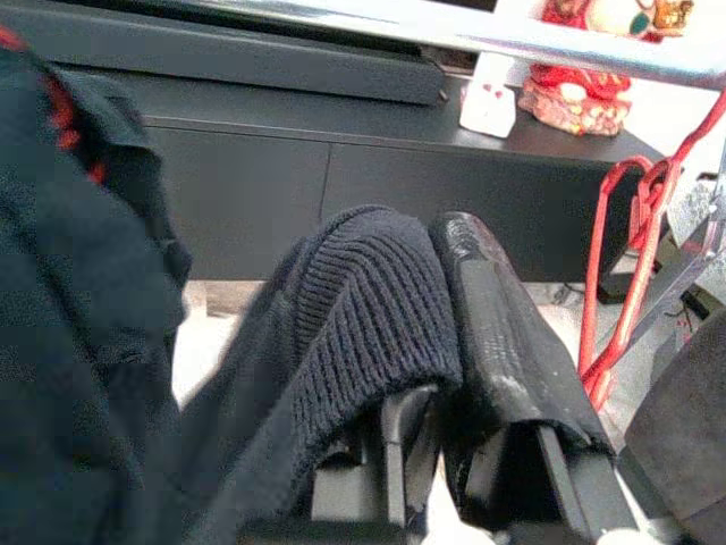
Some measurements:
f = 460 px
How far is the surface at column 700, row 438 from me, looking through this camera? No need to be exact. Answer in a sentence.
Answer: The surface at column 700, row 438 appears at a camera distance of 0.80 metres.
depth from camera for the surface at column 600, row 429
No need to be exact. Answer in a sentence.
Answer: The estimated depth of the surface at column 600, row 429 from the camera is 0.07 metres.
Which is nearer in depth, the surface at column 604, row 139 or the surface at column 347, row 227? Answer in a sentence.
Answer: The surface at column 604, row 139 and the surface at column 347, row 227 differ in depth, and the closer of them is the surface at column 347, row 227.
